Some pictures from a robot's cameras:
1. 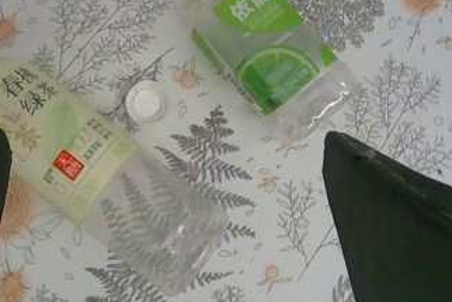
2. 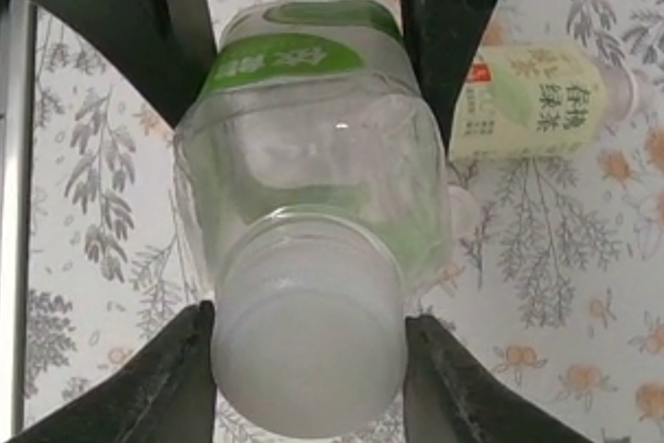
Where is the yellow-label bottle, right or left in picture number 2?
right
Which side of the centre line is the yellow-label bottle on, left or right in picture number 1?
left
